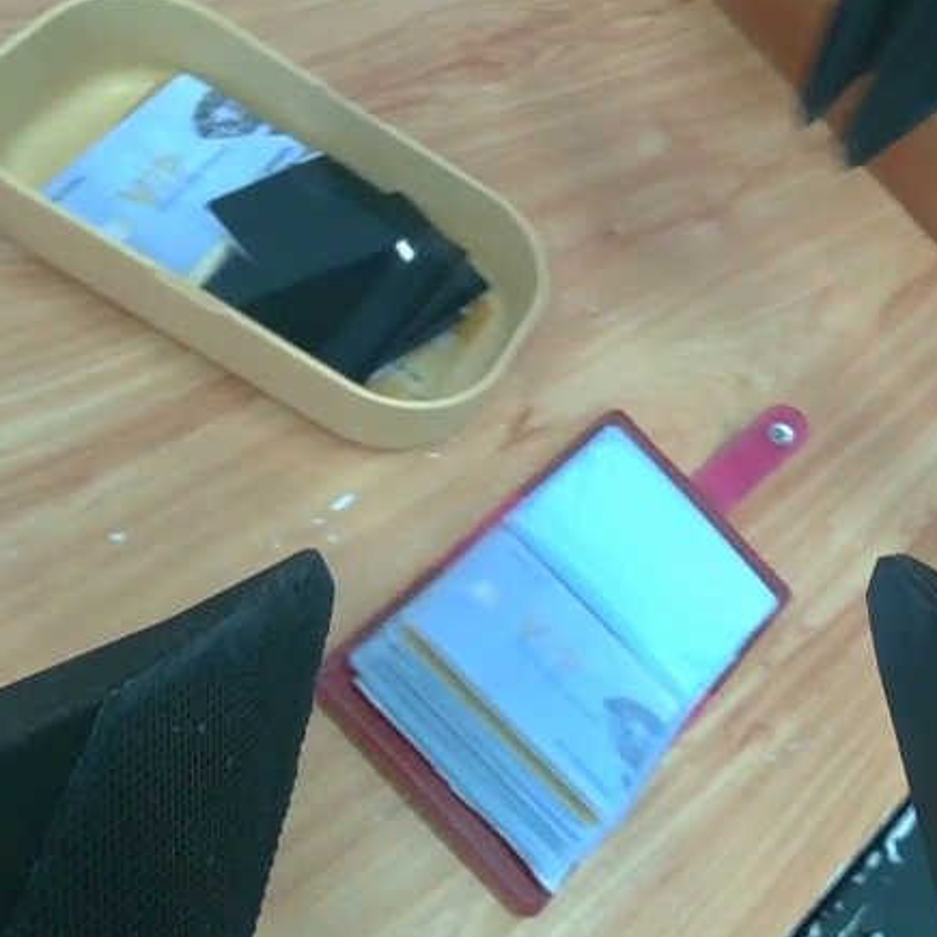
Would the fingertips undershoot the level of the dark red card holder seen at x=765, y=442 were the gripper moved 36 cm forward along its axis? nope
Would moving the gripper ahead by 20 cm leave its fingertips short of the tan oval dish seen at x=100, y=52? yep
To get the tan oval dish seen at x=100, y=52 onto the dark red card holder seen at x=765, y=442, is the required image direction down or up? down
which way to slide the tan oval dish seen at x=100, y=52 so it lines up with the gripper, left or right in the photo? right
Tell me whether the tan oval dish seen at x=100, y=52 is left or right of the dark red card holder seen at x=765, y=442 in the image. left
